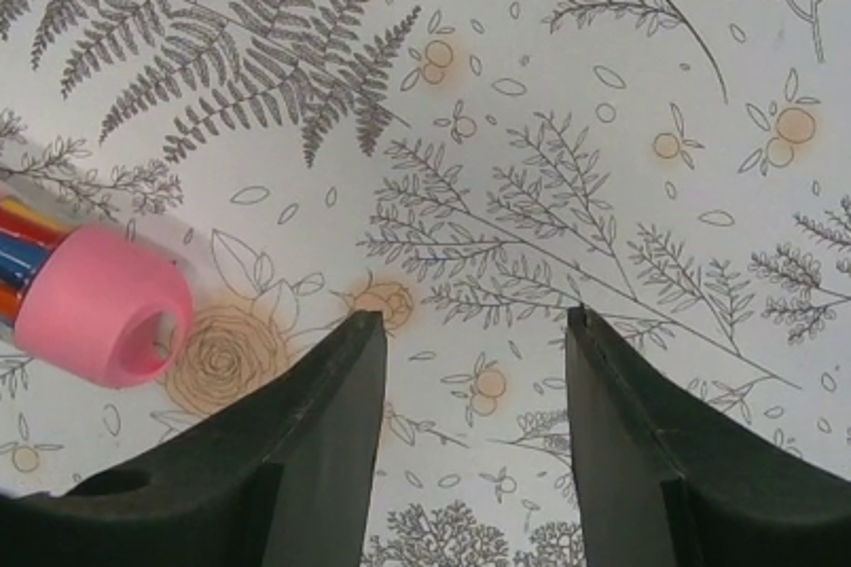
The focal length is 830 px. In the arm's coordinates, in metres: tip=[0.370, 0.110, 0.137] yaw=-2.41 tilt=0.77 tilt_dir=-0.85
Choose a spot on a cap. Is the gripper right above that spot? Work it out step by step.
Cap: at (106, 312)
Where the gripper would land: (472, 239)
Offset right in the image ≈ -0.103 m
Offset up in the image ≈ -0.015 m
Image right, in the arm's axes = (cos(yaw), sin(yaw)) = (cos(-2.41), sin(-2.41)) = (-0.744, -0.668)
Image up, in the arm's axes = (-sin(yaw), cos(yaw)) = (0.668, -0.744)
Move = offset right × image right + offset up × image up = -0.103 × (-0.744, -0.668) + (-0.015) × (0.668, -0.744) = (0.067, 0.080) m
Goal = tip + move = (0.370, 0.110) + (0.067, 0.080) = (0.437, 0.190) m
Length of the move = √(0.067² + 0.080²) = 0.104 m
Lined up (within 0.02 m)? 0.104 ≥ 0.02, so no
